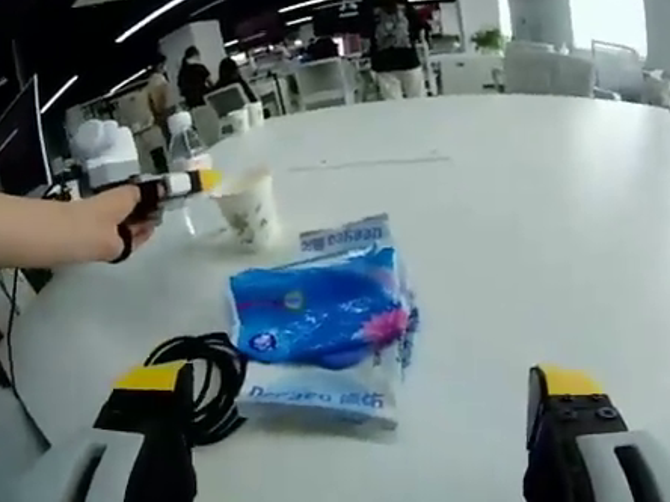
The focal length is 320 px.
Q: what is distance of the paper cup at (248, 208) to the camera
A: 340 mm
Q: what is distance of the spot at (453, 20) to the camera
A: 4165 mm
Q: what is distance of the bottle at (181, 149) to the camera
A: 368 mm
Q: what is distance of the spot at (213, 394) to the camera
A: 220 mm
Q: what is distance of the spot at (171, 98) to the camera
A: 3117 mm
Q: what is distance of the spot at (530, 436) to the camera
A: 71 mm
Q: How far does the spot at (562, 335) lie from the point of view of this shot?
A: 188 mm
